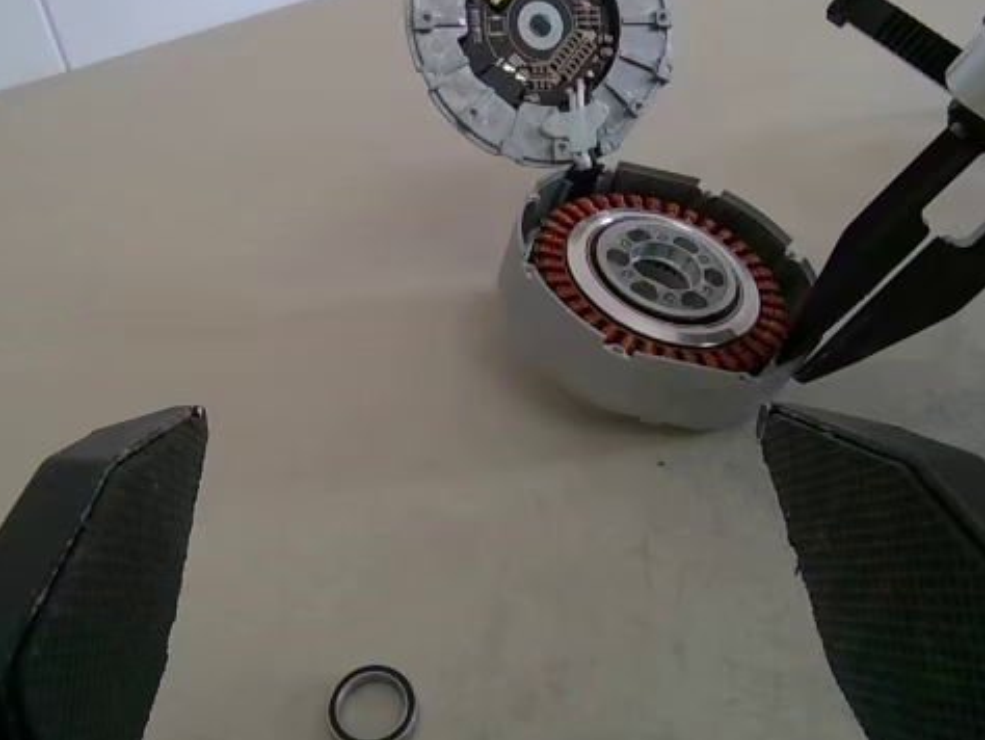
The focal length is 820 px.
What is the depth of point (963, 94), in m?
0.195
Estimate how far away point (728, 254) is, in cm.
25.3
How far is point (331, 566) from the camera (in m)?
0.210
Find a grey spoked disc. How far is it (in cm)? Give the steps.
Pixel: (537, 3)
Endpoints: (408, 19), (670, 19)
Apparent size = 670 - 408 = 262 px
Physical size ≈ 7.7 cm
Depth = focal length * physical size / apparent size = 820 * 7.7 / 262 = 24.1 cm
